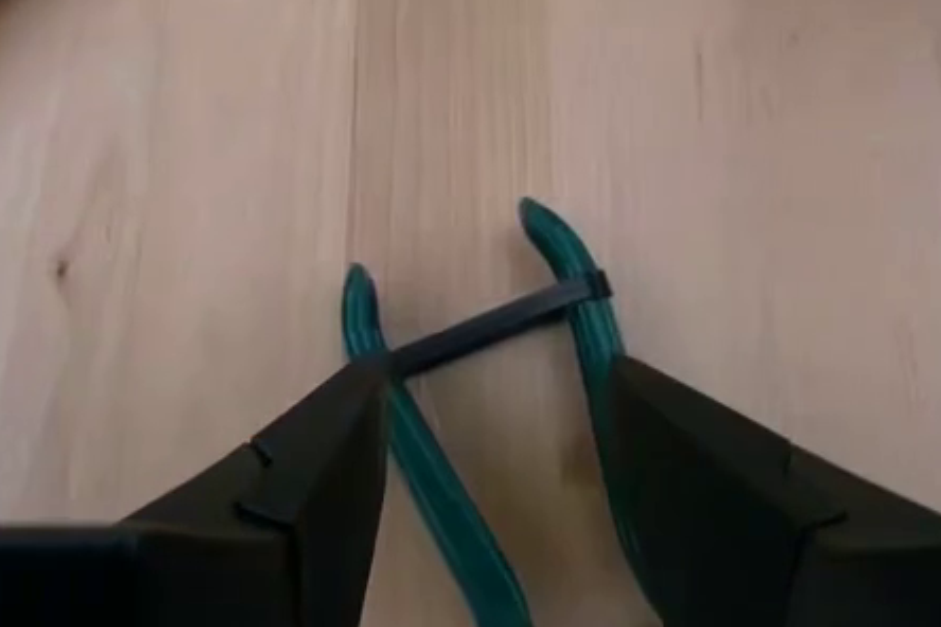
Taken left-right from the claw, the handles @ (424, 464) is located 14 mm left.
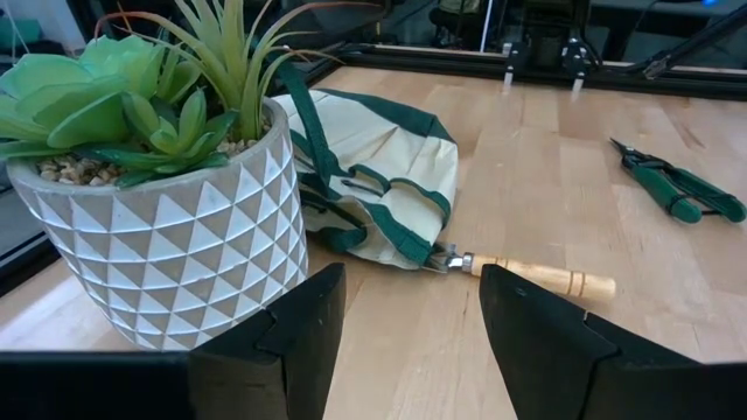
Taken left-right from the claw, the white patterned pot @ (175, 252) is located 102 mm left.
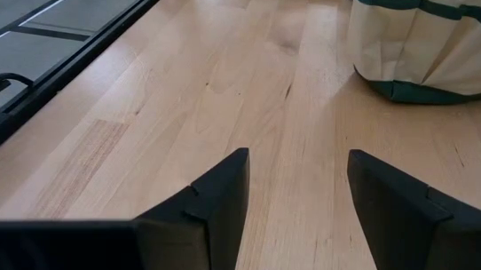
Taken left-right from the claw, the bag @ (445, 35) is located 139 mm right.
